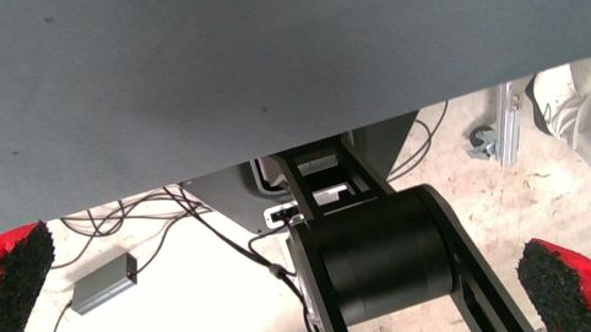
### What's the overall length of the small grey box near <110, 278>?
0.223 meters.

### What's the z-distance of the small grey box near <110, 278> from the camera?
1.391 meters.

